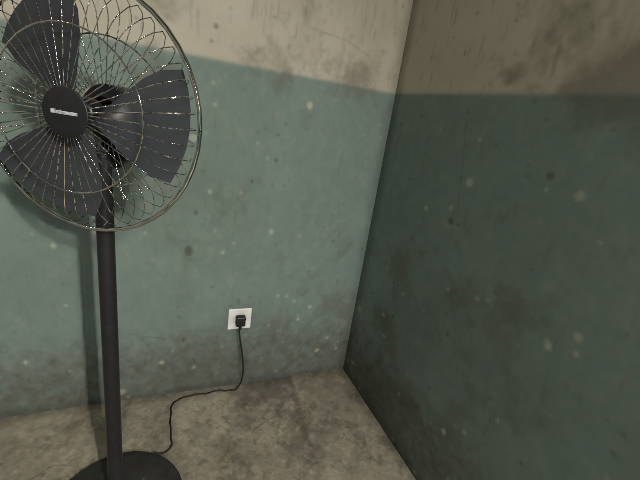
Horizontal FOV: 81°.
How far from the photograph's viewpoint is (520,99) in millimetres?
845

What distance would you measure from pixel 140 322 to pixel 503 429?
110.9 centimetres

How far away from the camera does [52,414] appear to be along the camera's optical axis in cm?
122.0

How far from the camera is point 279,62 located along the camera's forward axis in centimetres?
112.5

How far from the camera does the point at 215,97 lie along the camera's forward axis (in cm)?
109.3

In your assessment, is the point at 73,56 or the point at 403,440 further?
the point at 403,440

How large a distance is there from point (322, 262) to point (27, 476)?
1.07m

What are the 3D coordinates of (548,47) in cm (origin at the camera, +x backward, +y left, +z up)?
(-78.5, -48.2, 40.6)

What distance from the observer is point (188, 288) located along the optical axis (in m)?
1.26

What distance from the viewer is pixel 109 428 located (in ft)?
2.87

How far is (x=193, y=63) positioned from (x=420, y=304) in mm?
973

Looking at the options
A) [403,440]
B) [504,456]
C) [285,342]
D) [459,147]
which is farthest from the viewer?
[285,342]

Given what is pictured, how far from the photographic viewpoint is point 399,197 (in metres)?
1.27

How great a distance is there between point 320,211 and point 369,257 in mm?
277

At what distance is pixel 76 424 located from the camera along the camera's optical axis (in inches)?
47.14

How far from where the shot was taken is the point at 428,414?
1128mm

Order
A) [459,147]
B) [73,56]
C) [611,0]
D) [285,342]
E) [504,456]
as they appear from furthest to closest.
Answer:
[285,342]
[459,147]
[504,456]
[611,0]
[73,56]

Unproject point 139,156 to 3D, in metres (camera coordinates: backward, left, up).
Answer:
(-0.603, 0.293, 0.135)

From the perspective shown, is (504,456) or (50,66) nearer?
(50,66)

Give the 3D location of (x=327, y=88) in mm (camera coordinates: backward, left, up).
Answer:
(-1205, -24, 490)

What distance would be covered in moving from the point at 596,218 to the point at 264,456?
44.00 inches

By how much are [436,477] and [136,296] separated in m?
1.07

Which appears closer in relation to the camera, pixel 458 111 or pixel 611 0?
pixel 611 0
